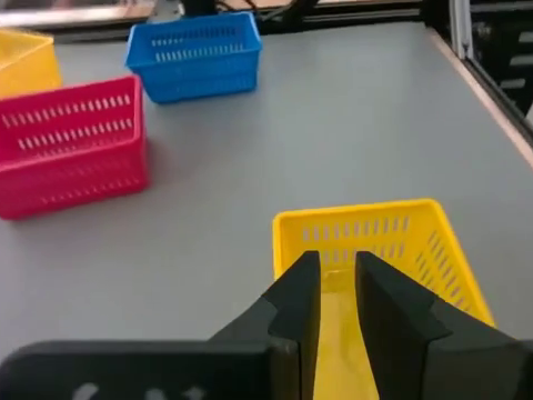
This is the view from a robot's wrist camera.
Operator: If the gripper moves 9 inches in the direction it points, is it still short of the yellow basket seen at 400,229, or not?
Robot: No
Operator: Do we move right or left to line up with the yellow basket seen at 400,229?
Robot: Right
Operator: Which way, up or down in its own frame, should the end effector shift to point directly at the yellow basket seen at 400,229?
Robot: Down
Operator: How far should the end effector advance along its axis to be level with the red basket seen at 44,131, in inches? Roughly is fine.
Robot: 11 inches
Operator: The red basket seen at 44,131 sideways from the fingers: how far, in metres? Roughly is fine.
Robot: 0.29 metres left
